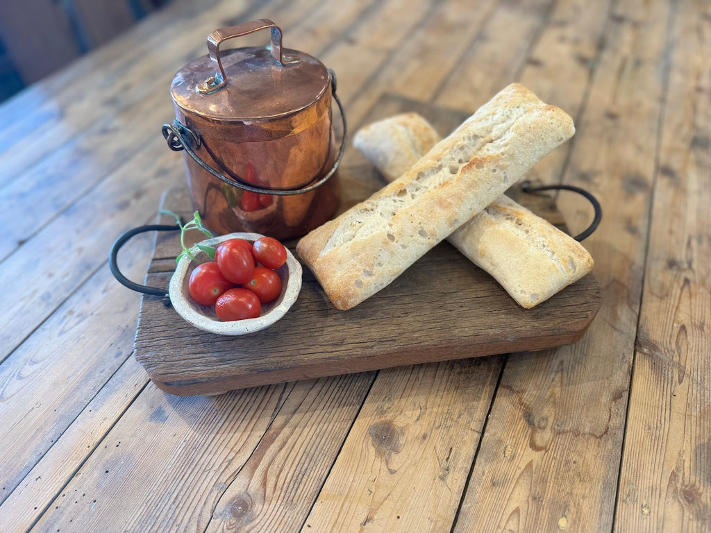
I'm curious how long the copper pot lid is. [cm] Tell me briefly. Estimated 12.6 cm.
distance camera the copper pot
[cm] Tell me briefly. Close to 56.7 cm.
Does a 3 cm opening suffice to grasp the crusty bread loaf @ (433, 197) across its width? No
How wide must the gripper open to fit around the cherry tomato @ (237, 305)? [cm] Tell me briefly. Around 2.5 cm across.
Length of the straight line joining the cherry tomato @ (237, 305) and the crusty bread loaf @ (433, 197)? [cm] Tell me briefly. Around 18.0 cm, point to point.
